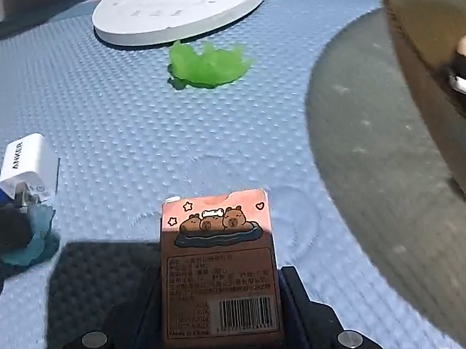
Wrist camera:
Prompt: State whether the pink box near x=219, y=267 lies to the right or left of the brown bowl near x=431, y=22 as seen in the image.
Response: left

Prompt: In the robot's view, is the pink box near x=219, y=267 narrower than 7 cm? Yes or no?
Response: yes

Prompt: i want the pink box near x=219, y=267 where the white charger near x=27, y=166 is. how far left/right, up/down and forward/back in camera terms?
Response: 9.8 cm to the left, 3.7 cm up and 4.6 cm forward

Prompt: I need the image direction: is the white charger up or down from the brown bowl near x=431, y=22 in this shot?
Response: down

